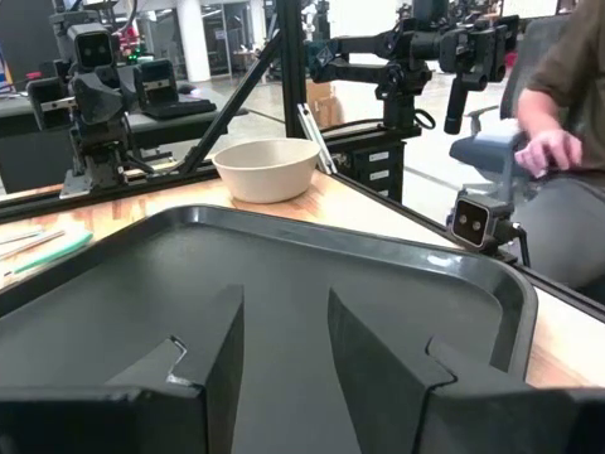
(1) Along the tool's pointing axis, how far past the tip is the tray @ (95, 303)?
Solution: 0.272 metres in the pointing direction.
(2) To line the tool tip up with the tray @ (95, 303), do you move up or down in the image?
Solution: Down, in its own frame.
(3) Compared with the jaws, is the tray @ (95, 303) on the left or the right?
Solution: Looks like left.
